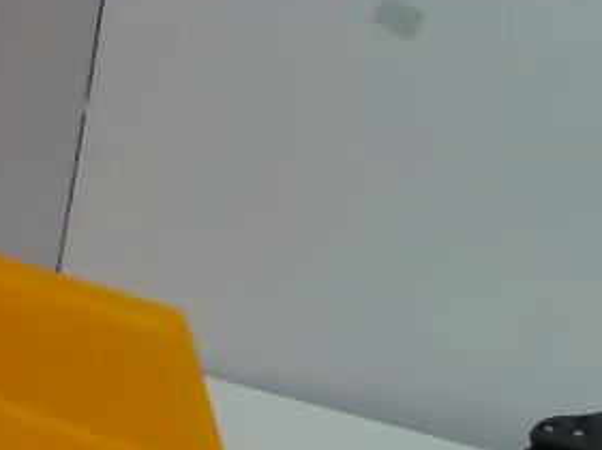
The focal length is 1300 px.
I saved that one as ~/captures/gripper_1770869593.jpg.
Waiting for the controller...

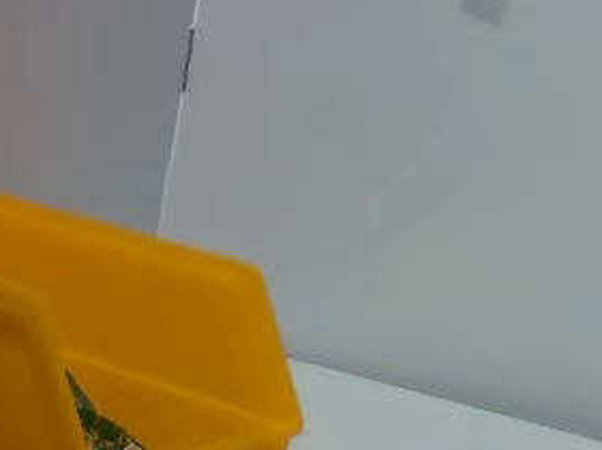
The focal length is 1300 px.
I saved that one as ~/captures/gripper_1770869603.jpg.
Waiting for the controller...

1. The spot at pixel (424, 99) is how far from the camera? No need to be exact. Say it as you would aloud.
eighty-seven centimetres
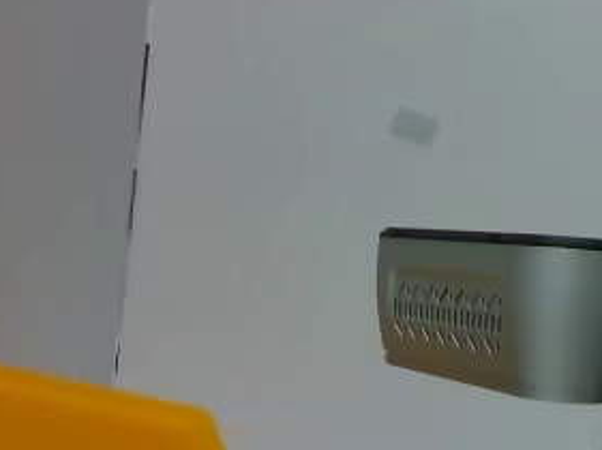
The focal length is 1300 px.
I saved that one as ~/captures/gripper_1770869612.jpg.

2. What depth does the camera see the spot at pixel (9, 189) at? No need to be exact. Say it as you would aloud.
seventy-nine centimetres
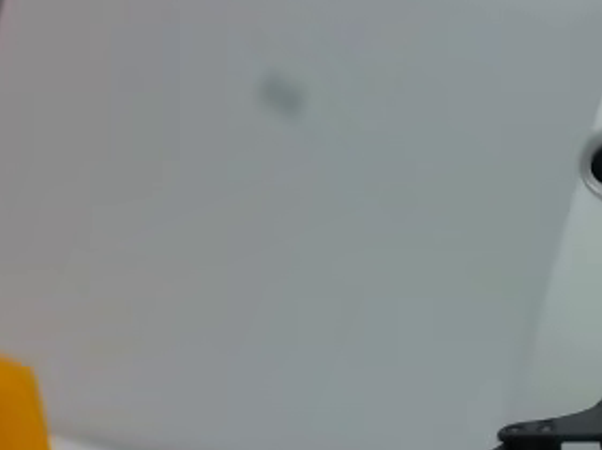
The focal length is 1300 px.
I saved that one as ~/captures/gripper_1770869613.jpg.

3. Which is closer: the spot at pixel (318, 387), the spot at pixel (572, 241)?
the spot at pixel (318, 387)
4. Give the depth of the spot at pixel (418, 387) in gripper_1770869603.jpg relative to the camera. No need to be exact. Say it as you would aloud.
eighty-eight centimetres
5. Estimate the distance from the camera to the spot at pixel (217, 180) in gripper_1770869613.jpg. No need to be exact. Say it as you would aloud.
eighty-six centimetres
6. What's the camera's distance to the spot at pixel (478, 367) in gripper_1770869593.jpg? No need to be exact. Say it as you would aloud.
eighty-five centimetres
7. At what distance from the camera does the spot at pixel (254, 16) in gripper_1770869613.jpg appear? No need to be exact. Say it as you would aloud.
eighty-five centimetres
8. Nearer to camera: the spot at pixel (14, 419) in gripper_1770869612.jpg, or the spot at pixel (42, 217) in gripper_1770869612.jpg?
the spot at pixel (14, 419) in gripper_1770869612.jpg
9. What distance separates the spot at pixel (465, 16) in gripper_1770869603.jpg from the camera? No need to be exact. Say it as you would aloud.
eighty-six centimetres
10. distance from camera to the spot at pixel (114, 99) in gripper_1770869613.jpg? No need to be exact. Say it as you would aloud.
eighty-seven centimetres
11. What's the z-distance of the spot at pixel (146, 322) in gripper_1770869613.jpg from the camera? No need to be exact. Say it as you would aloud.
eighty-seven centimetres
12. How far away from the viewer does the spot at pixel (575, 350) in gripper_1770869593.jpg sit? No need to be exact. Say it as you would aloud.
eighty-three centimetres
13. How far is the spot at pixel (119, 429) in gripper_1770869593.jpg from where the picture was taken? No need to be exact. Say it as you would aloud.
fifty-three centimetres
